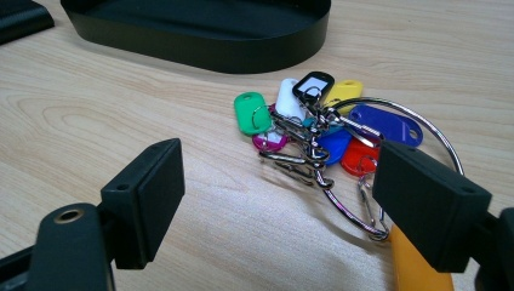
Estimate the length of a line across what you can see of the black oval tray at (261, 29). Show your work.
Physical span ≈ 24.3 cm
Edges: (81, 36), (324, 36)
Span in pixels = 324 - 81 = 243 px
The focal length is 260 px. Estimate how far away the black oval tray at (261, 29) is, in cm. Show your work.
Depth = focal length × physical span / span in pixels = 260 × 24.3 / 243 = 26.0 cm
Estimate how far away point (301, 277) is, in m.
0.115
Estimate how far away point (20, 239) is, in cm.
13.2
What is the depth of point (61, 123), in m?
0.190
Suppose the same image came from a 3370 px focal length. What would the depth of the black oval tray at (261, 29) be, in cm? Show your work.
Depth = focal length × physical span / span in pixels = 3370 × 24.3 / 243 = 337.0 cm
